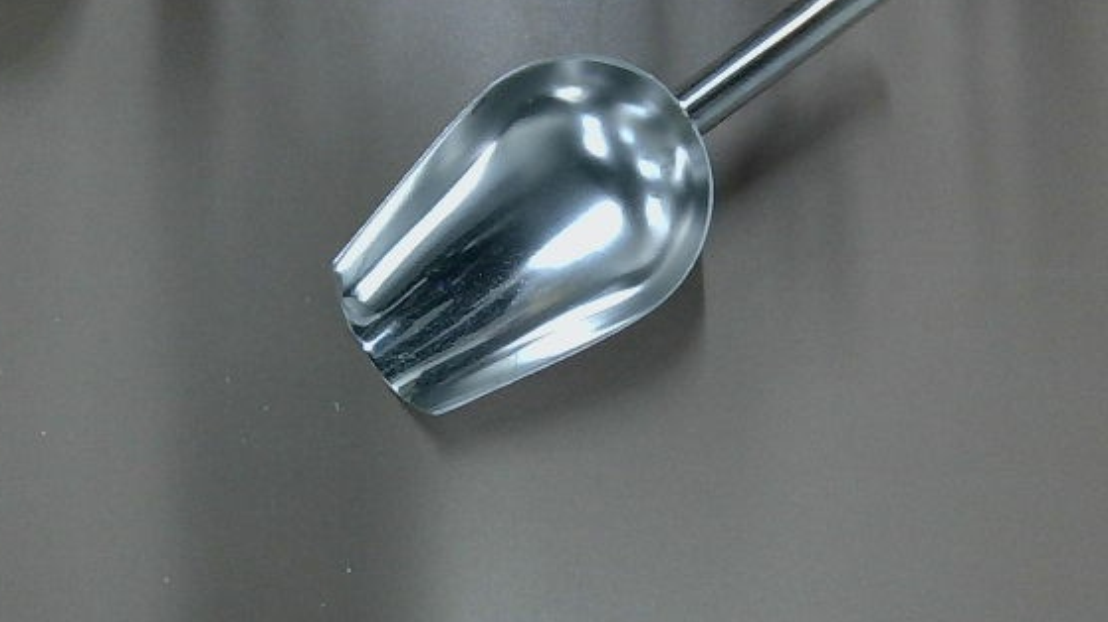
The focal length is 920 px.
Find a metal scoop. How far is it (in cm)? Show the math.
Pixel: (548, 222)
Endpoints: (552, 61), (709, 218)
Size in pixels = √((709 − 552)² + (218 − 61)²) = 222 px
Real size ≈ 7.7 cm
Distance from the camera = focal length × real size / size in pixels = 920 × 7.7 / 222 = 31.9 cm
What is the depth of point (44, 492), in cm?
35.4
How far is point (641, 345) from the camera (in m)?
0.350
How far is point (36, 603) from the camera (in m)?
0.351
